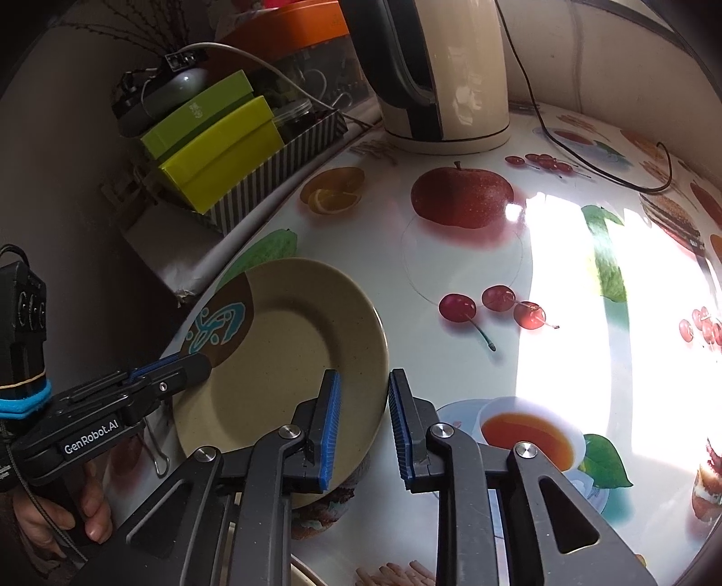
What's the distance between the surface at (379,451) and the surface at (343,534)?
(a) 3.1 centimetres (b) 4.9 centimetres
b
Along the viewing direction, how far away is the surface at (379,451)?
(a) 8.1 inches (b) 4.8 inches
b
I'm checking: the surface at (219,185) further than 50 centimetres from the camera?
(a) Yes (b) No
b
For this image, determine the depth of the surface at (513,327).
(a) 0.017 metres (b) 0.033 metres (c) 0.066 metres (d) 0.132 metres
d
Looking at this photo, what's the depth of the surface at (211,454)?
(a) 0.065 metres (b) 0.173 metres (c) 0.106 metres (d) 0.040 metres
a
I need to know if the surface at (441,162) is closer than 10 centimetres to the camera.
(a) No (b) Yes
a
